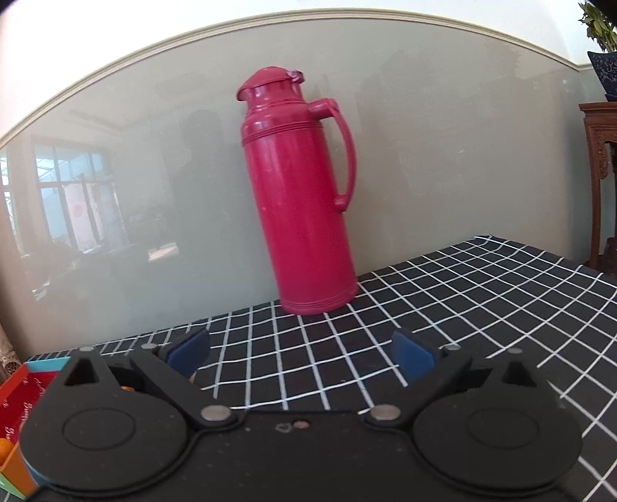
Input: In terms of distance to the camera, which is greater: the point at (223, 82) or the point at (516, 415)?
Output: The point at (223, 82).
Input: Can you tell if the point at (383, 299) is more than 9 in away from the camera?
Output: Yes.
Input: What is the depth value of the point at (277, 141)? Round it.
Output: 15 in.
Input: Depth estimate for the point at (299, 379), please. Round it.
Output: 12 in.
